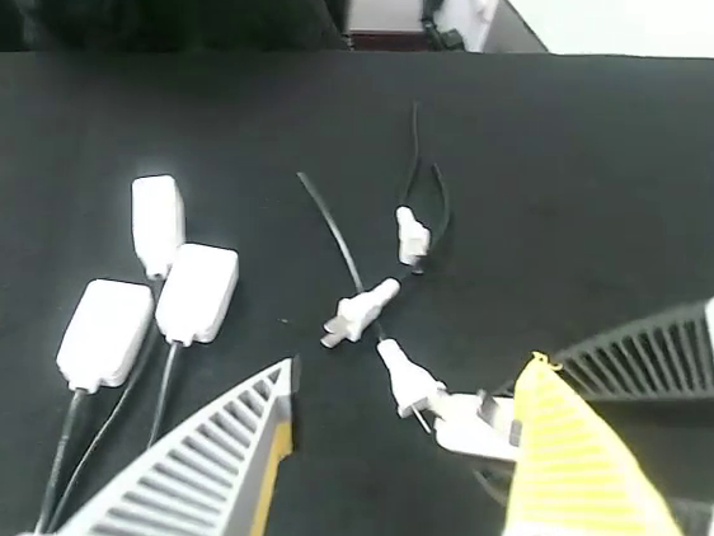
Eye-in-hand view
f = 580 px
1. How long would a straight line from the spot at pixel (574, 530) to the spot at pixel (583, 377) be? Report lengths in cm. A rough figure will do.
8
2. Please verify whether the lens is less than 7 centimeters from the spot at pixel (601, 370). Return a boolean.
False
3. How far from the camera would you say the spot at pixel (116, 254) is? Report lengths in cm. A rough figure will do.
31
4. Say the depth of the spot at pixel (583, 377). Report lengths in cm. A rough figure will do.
15
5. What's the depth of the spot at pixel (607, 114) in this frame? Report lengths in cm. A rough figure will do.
46
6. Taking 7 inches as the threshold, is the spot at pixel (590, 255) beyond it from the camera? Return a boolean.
True
